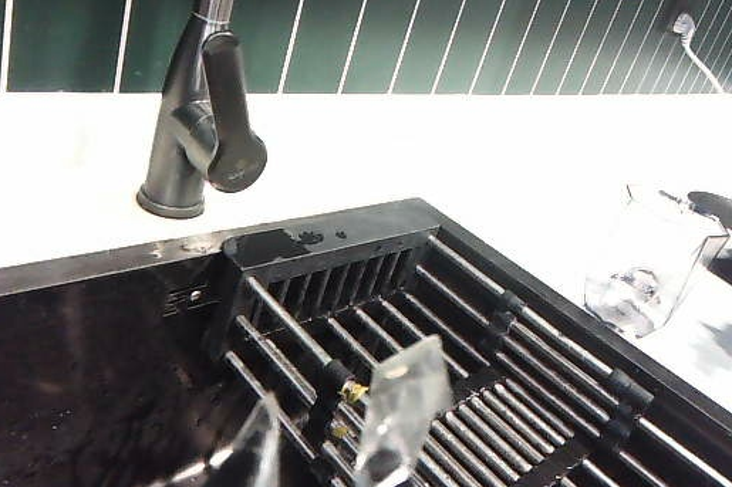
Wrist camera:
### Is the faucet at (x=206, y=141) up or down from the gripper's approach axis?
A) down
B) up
A

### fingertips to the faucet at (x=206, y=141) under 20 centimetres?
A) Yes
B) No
B

